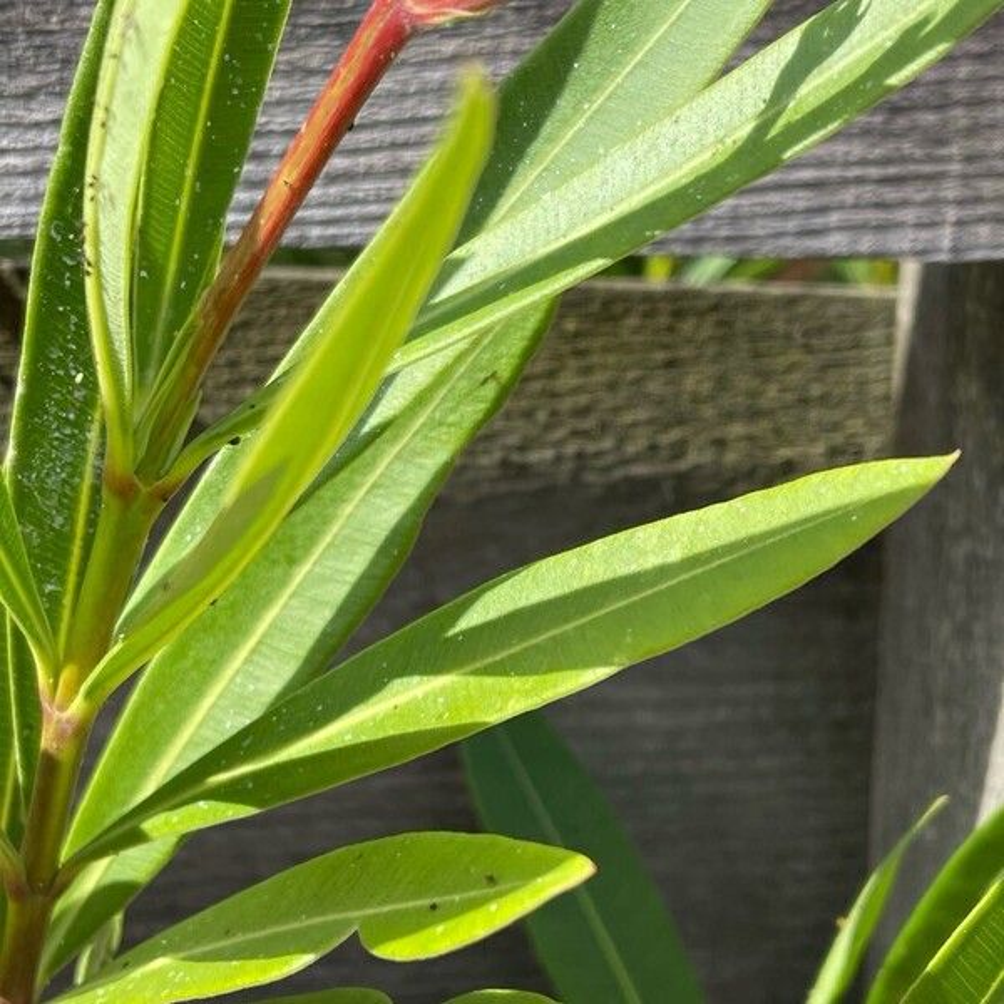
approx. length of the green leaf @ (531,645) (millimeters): 120
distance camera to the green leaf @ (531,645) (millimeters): 273
